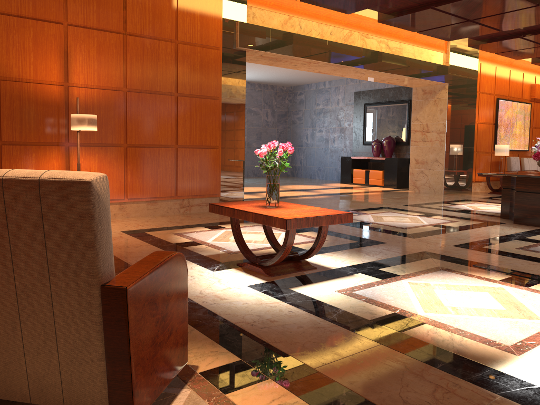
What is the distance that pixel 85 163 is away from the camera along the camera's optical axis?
255 inches

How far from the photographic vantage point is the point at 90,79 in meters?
6.44

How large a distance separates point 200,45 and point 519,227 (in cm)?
551

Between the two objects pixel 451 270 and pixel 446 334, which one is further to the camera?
pixel 451 270

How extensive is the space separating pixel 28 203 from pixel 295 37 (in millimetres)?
7493

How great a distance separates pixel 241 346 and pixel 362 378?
2.20 ft

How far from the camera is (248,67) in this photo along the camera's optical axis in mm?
13881

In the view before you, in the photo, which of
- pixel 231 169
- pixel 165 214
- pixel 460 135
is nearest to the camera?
pixel 165 214

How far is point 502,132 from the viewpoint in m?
13.2

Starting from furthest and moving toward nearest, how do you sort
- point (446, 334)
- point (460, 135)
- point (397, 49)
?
1. point (460, 135)
2. point (397, 49)
3. point (446, 334)

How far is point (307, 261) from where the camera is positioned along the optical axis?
4.26m

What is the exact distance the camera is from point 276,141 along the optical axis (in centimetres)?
413

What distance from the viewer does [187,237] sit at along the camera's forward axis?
5.53 meters

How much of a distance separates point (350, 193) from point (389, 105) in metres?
4.15

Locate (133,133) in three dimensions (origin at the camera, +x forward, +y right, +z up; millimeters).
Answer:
(6846, -2005, 742)

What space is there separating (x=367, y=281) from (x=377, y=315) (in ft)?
2.60

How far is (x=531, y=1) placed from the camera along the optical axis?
22.7 feet

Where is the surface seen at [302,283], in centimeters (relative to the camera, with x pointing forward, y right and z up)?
(368, 26, -79)

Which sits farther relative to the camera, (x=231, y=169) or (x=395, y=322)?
(x=231, y=169)

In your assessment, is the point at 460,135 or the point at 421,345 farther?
the point at 460,135

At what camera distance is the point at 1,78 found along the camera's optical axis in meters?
5.81

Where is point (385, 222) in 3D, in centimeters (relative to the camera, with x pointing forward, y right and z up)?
(690, 170, -58)

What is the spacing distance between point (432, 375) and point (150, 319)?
136 centimetres
